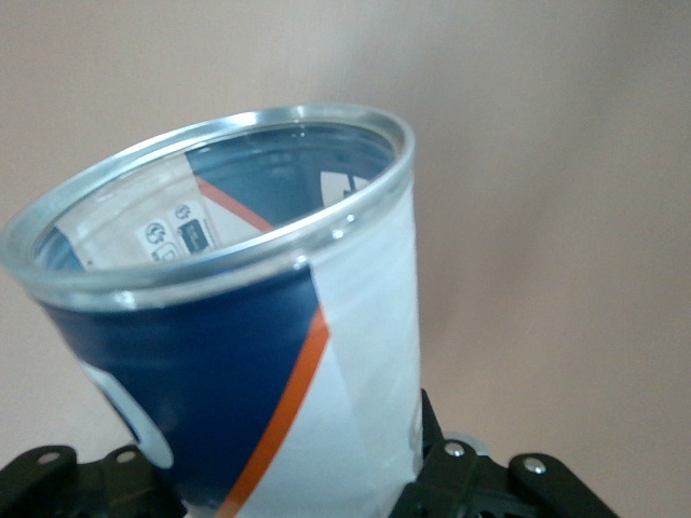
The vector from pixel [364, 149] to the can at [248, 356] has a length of 7.8 cm.
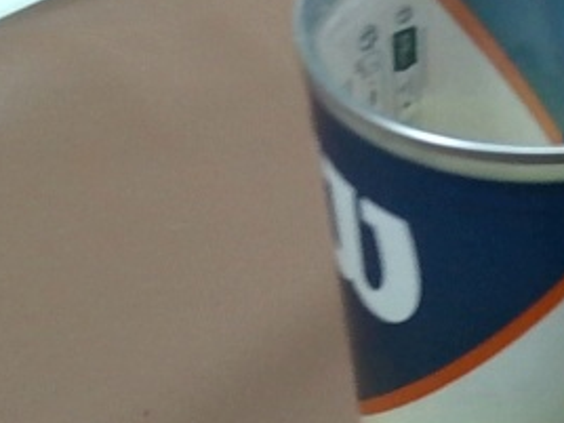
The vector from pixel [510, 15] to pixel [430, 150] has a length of 6.5 cm.
